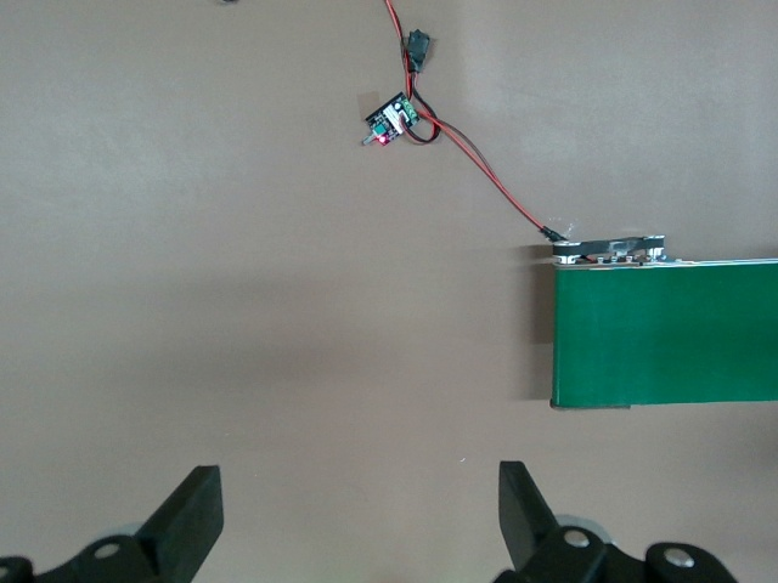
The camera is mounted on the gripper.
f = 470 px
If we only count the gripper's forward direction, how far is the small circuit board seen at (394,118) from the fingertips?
14.2 in
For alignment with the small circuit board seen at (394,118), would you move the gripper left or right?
right
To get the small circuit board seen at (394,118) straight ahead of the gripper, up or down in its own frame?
up
